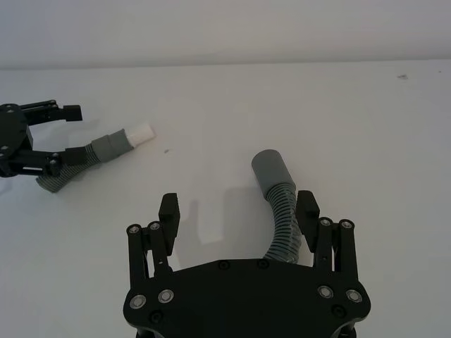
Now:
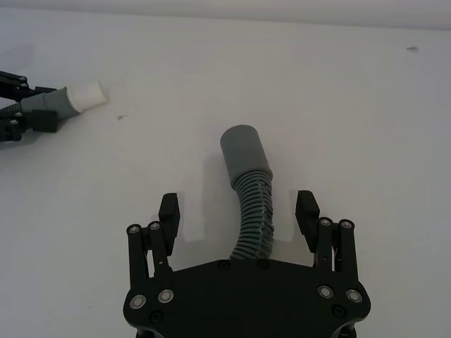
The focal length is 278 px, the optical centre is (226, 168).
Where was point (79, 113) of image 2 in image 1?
[134, 148]
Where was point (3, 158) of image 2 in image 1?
[79, 187]
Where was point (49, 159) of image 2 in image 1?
[115, 185]
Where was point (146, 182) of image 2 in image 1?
[194, 198]
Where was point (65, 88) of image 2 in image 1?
[123, 129]
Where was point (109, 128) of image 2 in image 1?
[159, 158]
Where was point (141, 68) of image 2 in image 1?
[179, 109]
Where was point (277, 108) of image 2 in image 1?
[293, 134]
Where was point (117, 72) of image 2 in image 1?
[159, 113]
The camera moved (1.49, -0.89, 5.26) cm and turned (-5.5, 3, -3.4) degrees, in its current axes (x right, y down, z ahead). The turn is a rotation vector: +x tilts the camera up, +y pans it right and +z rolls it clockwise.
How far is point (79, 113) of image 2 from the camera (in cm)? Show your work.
Same point in image 1: (134, 148)
Lens distortion: small
Without the rotation = (134, 148) rotated by (5.5, -3, 3.4) degrees = (118, 114)
Shift in x = 118 − 79 = 39 px
Pixels from centre = 118 − 226 = -108 px
Depth = (focal length × move right − pixels from centre × move ahead) ÷ shift = (278 × 1.49 − (-108) × 5.26) ÷ 39 = (414.22 − (-568.08)) ÷ 39 = 982.3 ÷ 39 = 25.2 cm
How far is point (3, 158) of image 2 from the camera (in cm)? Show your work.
Same point in image 1: (79, 187)
Lens distortion: small
Without the rotation = (79, 187) rotated by (5.5, -3, 3.4) degrees = (60, 151)
Shift in x = 60 − 3 = 57 px
Pixels from centre = 60 − 226 = -166 px
Depth = (focal length × move right − pixels from centre × move ahead) ÷ shift = (278 × 1.49 − (-166) × 5.26) ÷ 57 = (414.22 − (-873.16)) ÷ 57 = 1287.38 ÷ 57 = 22.6 cm
